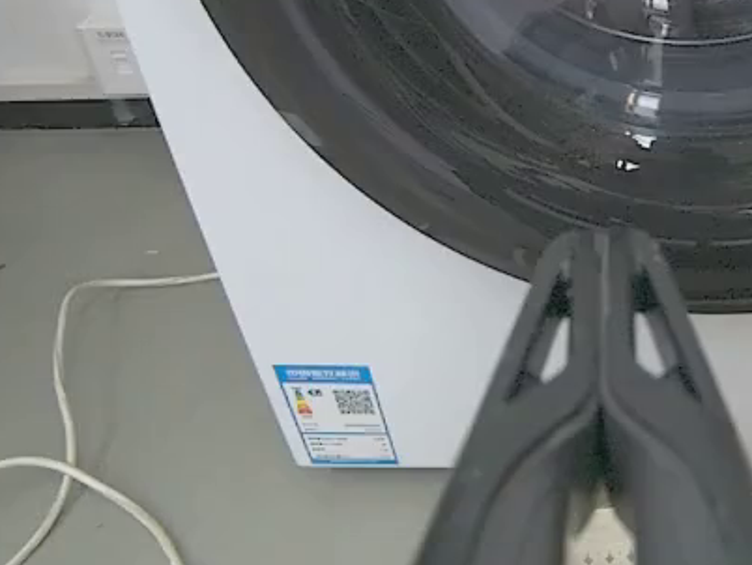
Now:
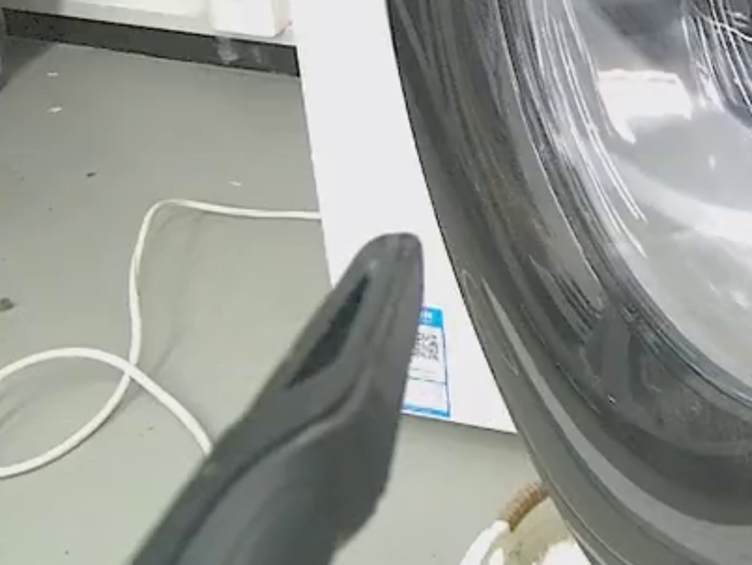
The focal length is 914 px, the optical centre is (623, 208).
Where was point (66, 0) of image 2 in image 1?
out of view
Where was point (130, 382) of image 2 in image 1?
[71, 483]
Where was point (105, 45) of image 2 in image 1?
out of view
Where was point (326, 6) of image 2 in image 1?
[185, 94]
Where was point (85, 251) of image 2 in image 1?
[6, 351]
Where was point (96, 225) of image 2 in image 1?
[13, 322]
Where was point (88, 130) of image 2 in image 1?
out of view
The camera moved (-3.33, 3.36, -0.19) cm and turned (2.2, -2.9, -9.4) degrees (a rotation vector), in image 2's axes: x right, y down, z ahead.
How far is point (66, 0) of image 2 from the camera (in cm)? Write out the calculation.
Match in image 1: out of view, so can't triangulate
Depth ≈ 118.8 cm
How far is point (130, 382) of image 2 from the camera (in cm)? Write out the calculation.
Match in image 1: (71, 483)
Lens distortion: small
Corrected for the turn = (71, 483) rotated by (-2.2, 2.9, 9.4) degrees = (88, 424)
Disparity in x = 88 - 130 = -42 px
Pixels from centre = 88 - 623 = -535 px
Depth = (focal length × move right - pixels from centre × move ahead) / disparity = (914 × (-3.33) - (-535) × (-0.19)) / (-42) = (-3043.62 - 101.65) / (-42) = -3145.27 / (-42) = 74.9 cm
